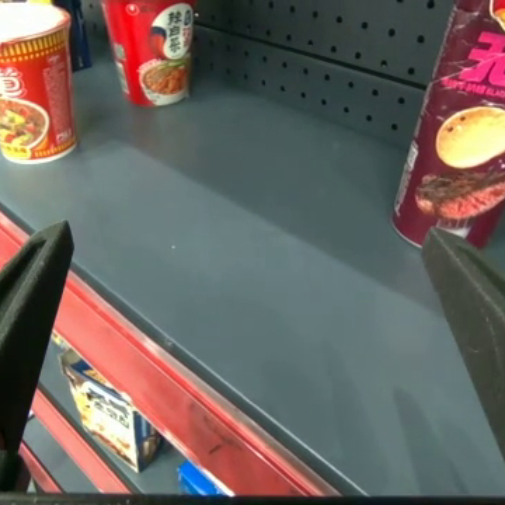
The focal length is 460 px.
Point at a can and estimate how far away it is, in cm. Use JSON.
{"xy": [150, 23], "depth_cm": 40.5}
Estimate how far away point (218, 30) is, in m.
0.495
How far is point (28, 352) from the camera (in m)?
0.094
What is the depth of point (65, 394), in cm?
66.7
